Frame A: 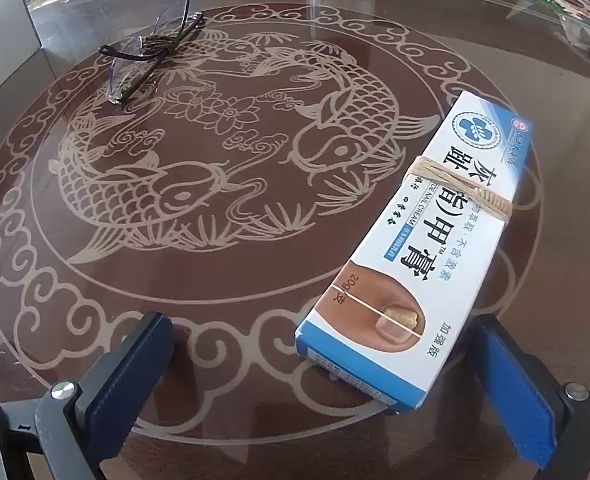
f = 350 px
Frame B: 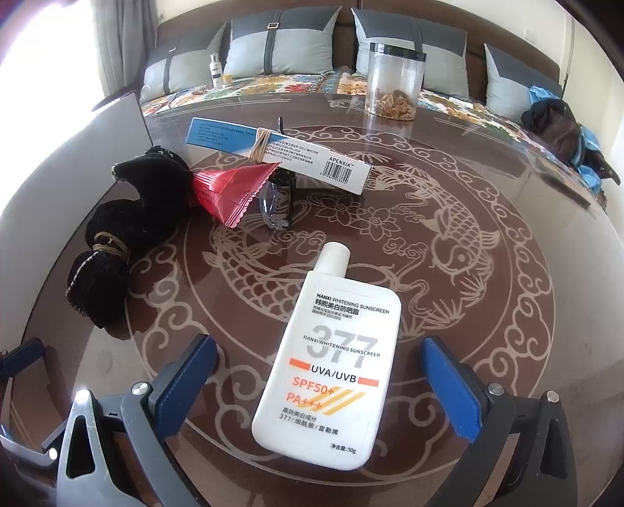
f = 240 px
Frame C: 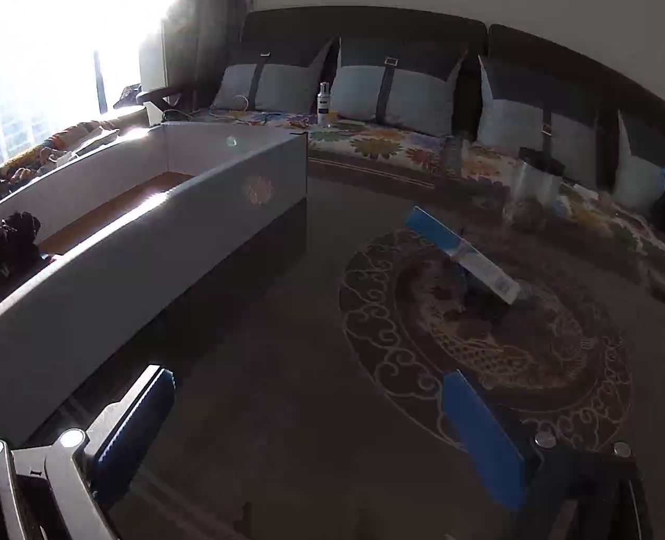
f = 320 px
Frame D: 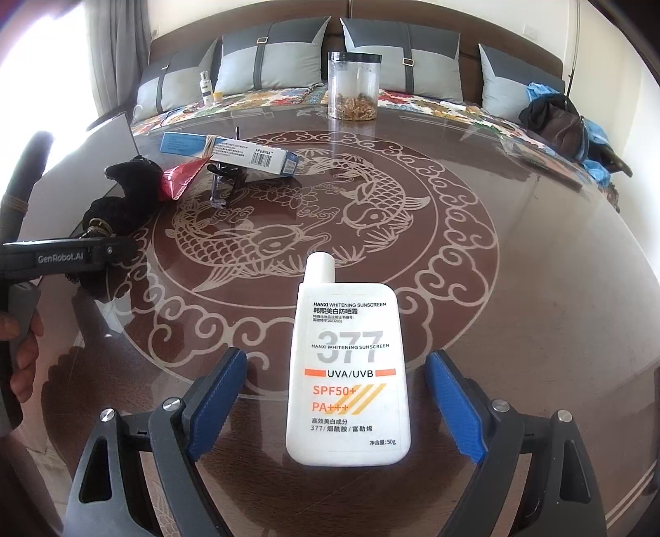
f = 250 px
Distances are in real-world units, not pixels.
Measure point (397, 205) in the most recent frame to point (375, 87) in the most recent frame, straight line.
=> Around 10.5 inches, point to point.
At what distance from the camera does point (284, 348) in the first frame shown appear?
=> The camera is 4.5 inches from point (284, 348) in the first frame shown.
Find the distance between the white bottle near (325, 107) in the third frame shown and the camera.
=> Roughly 43.4 inches.
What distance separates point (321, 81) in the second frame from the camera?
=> It's about 27.2 inches away.
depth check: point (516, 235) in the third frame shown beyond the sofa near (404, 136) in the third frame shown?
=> no
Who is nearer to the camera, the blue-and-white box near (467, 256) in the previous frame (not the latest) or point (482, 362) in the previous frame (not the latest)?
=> The closer one is point (482, 362) in the previous frame (not the latest).
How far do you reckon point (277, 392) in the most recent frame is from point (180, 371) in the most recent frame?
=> Somewhere around 2.2 inches.
